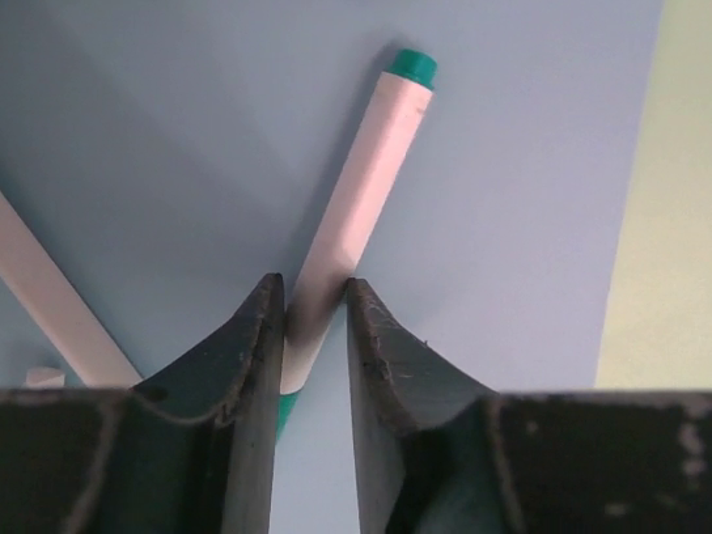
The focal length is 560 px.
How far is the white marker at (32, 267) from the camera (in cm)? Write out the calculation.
Real size ≈ 1.2 cm
Opposite edges: (9, 285), (47, 256)
Size in pixels = √((47 - 9)² + (285 - 256)²) = 48 px
Depth = focal length × real size / size in pixels = 560 × 1.2 / 48 = 14.0 cm
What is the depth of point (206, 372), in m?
0.084
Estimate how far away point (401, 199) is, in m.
0.147
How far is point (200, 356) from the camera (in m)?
0.092
